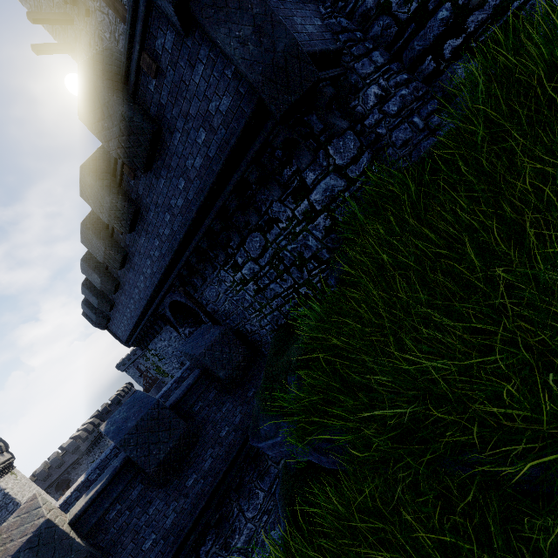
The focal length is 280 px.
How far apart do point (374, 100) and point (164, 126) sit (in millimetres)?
4390

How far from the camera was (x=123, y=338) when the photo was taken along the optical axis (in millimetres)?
18969

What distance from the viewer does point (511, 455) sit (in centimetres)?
194

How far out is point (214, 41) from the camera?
4367mm

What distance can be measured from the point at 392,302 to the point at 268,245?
14.9 feet

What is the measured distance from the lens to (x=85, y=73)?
5.55 meters

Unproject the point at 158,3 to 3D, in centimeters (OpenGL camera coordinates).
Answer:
(-190, 433, -439)

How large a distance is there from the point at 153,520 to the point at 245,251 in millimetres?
7438

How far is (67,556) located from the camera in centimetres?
590

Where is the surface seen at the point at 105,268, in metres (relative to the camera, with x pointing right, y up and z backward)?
(-7.83, 0.45, -12.62)

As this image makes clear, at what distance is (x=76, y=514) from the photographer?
6.57 metres

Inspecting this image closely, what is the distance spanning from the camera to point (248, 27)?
4148 millimetres

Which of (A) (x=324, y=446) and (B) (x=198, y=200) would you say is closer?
(A) (x=324, y=446)

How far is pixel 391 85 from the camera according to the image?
5590mm

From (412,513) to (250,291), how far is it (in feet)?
22.7

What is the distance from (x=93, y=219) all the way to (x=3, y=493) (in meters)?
31.3

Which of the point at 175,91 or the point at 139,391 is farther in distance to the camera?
the point at 139,391

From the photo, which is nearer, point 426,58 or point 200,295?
point 426,58

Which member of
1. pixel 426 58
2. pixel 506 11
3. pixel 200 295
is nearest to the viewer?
pixel 506 11

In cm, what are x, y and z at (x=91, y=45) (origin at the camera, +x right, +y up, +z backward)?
(-816, 1017, -1217)

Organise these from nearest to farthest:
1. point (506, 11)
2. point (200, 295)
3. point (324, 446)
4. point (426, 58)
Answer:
point (324, 446) → point (506, 11) → point (426, 58) → point (200, 295)

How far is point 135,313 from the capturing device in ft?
47.3

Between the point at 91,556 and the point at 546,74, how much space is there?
11099mm
